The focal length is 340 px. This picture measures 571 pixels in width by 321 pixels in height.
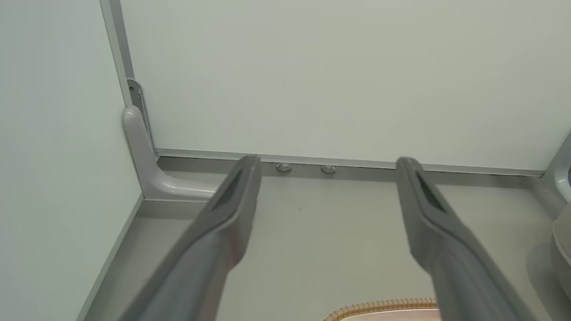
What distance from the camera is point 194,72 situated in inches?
24.79

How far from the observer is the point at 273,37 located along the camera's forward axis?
585mm

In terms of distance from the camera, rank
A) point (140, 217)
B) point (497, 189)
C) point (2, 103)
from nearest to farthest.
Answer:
point (2, 103), point (140, 217), point (497, 189)

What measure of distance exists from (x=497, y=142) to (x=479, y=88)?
16.2cm

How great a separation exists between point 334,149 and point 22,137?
0.542 meters

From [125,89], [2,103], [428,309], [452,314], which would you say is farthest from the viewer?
[125,89]

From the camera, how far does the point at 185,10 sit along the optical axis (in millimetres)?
560

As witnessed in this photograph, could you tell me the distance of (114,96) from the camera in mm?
503

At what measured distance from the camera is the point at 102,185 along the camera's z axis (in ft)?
1.624

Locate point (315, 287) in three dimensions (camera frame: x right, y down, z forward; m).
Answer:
(0.057, 0.225, 0.597)

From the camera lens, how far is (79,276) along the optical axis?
455mm

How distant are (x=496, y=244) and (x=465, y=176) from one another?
231 millimetres

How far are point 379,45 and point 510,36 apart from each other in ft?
0.819

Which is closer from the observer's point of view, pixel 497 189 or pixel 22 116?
pixel 22 116

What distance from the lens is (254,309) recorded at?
1.850 ft

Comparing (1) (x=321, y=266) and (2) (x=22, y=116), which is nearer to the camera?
(2) (x=22, y=116)

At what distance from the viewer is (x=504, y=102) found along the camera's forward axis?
654 mm

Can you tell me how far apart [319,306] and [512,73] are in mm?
582

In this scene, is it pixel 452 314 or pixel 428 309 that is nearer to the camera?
pixel 452 314

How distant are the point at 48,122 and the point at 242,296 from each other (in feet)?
1.263

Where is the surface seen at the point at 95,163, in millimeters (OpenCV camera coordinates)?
(-254, 4, 472)

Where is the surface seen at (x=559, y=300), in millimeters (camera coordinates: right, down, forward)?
(520, 269, 576)

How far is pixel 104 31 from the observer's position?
45.8 cm
